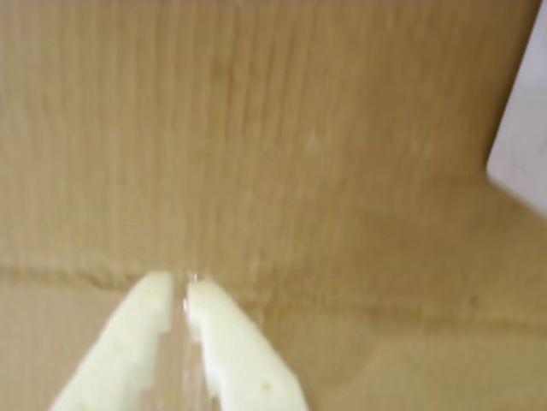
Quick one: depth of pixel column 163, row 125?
~152 mm

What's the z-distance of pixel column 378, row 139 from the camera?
~160 mm

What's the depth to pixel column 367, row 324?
~178 mm

